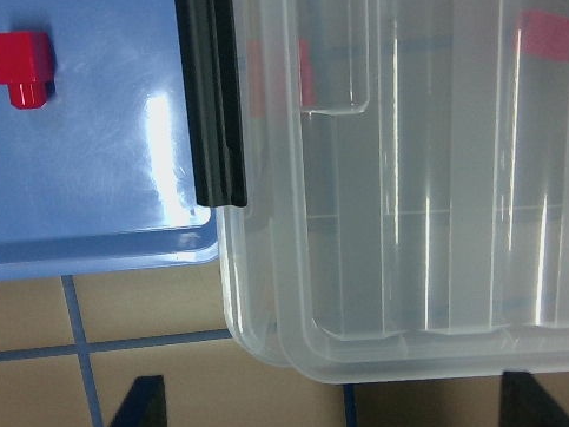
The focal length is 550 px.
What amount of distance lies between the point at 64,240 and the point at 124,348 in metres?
0.115

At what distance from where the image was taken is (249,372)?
51.5 cm

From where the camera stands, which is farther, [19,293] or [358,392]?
[358,392]

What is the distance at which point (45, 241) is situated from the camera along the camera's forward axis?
47.3 centimetres

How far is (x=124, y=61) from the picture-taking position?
0.434 m

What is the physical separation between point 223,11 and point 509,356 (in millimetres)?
253

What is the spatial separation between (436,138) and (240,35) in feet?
0.787

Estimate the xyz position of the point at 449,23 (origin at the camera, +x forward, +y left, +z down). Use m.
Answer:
(0.426, -0.131, -0.151)

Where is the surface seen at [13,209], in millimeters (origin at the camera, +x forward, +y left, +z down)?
(466, 231, -4)

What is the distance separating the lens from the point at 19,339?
504 mm

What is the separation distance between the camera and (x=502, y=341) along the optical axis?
0.329 metres

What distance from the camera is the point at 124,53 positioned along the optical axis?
43.2 centimetres

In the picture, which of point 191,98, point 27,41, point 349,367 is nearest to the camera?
point 191,98

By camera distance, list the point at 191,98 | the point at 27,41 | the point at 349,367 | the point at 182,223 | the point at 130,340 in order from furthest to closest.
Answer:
the point at 130,340
the point at 182,223
the point at 27,41
the point at 349,367
the point at 191,98

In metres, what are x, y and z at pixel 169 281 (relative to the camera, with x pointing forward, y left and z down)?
(0.489, 0.102, 0.060)

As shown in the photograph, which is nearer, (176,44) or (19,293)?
(176,44)

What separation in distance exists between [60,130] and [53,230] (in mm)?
87

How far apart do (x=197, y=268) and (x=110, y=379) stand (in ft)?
0.457

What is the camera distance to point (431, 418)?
0.531 m

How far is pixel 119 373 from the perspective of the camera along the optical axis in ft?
1.688

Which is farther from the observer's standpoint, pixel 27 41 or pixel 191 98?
pixel 27 41

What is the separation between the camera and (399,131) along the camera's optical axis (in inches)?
17.76

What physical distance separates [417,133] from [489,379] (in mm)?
245
